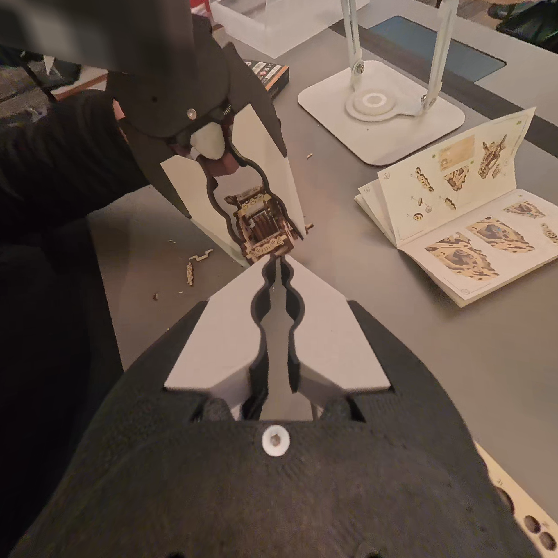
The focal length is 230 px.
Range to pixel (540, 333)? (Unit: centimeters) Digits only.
21.6

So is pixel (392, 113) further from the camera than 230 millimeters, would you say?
yes

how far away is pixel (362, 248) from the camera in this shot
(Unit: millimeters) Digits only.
276

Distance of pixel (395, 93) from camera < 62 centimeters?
yes

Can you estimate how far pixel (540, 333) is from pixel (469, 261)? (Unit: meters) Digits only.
0.087

